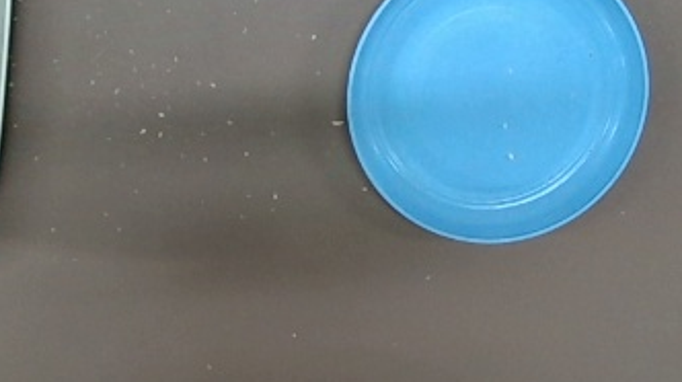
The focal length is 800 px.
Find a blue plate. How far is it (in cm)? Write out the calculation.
Position in the image: (500, 68)
Endpoints: (348, 93), (648, 93)
Apparent span = 648 - 348 = 300 px
Real span ~ 19.9 cm
Distance from the camera = focal length * real span / apparent span = 800 * 19.9 / 300 = 53.1 cm
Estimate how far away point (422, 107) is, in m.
0.539
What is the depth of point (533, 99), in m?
0.539
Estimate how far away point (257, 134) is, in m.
0.548
